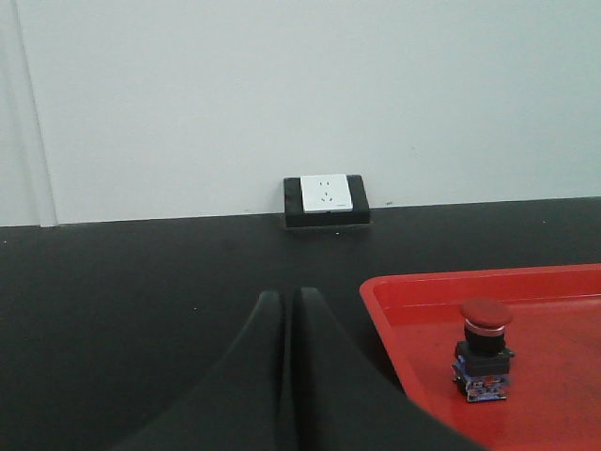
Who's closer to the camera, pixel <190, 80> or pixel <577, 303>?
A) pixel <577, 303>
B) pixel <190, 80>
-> A
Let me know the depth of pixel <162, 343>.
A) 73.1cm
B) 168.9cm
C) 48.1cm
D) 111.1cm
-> C
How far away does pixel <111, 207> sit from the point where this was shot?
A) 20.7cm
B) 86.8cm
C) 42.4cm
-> B
